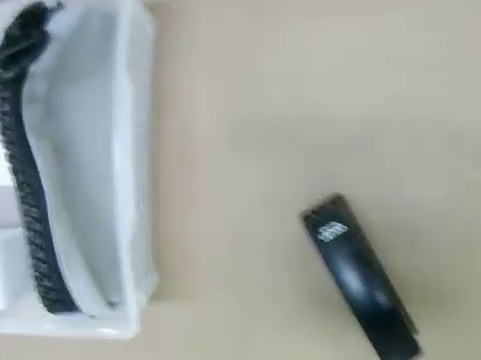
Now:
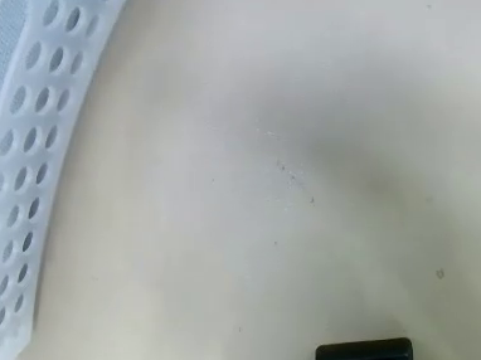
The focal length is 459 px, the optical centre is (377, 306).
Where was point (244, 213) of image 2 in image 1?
[274, 172]
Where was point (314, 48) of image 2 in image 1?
[275, 97]
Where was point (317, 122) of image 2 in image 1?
[289, 124]
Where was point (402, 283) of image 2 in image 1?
[350, 172]
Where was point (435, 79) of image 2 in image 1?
[325, 88]
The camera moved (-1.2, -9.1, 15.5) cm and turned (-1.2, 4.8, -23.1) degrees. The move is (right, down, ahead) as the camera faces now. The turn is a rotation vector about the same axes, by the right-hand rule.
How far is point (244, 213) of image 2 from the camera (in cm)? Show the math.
In image 1: (274, 172)
Lens distortion: too large to triangulate
Depth ≈ 12.6 cm
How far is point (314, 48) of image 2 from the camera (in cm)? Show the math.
In image 1: (275, 97)
Lens distortion: too large to triangulate
Depth ≈ 10.9 cm
